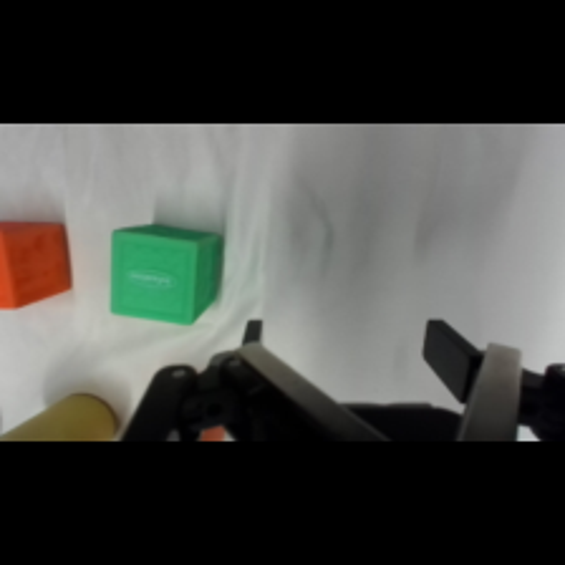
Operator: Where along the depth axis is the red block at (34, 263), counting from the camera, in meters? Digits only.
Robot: 0.215
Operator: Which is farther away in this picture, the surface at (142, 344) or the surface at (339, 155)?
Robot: surface at (142, 344)
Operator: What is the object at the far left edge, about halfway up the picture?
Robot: It is an orange-red block, partly cut off by the edge of the picture.
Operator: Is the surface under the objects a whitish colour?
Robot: Yes, the surface is whitish.
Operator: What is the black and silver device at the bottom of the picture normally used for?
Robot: It is normally used for gripping and picking up objects.
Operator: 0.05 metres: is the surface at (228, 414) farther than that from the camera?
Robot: Yes.
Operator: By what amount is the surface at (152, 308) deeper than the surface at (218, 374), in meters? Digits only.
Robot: 0.083
